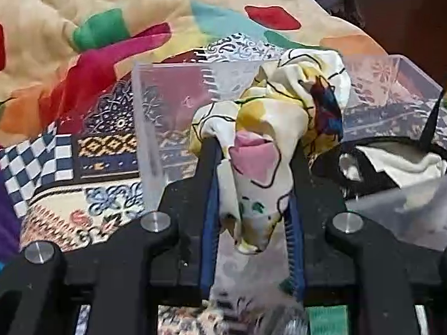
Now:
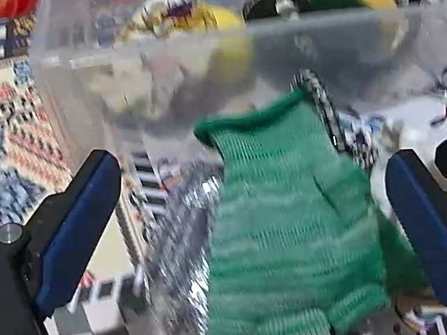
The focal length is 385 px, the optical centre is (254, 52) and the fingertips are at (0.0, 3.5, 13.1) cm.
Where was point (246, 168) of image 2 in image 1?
[328, 321]
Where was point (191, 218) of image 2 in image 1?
out of view
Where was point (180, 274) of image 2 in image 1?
out of view
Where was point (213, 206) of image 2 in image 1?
out of view
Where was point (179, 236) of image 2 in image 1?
out of view
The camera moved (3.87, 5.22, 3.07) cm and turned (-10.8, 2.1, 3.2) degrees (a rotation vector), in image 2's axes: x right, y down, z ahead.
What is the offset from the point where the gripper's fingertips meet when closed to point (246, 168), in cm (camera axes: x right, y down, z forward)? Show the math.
Match in image 1: (328, 321)
Lens distortion: too large to triangulate
Depth by eye ≈ 13.9 cm
Right of the camera = (x − centre x) × depth ÷ focal length = (246 − 254) × 13.9 ÷ 385 = -0.3 cm
Down from the camera = (y − centre y) × depth ÷ focal length = (168 − 52) × 13.9 ÷ 385 = 4.2 cm
Offset = (right, down, depth) − fingertips = (-0.3, 4.2, 13.9) − (0.0, 3.5, 13.1) = (-0.3, 0.7, 0.8) cm
Would closing now pinch that exact spot? maybe
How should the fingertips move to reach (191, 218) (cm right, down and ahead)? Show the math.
Match in image 1: out of view, so can't triangulate
Depth by eye ≈ 14.3 cm
Right of the camera ≈ -2.5 cm
Down from the camera ≈ 6.7 cm
Offset = (right, down, depth) − fingertips = (-2.5, 6.7, 14.3) − (0.0, 3.5, 13.1) = (-2.5, 3.2, 1.2) cm
Would closing now pinch that exact spot? no
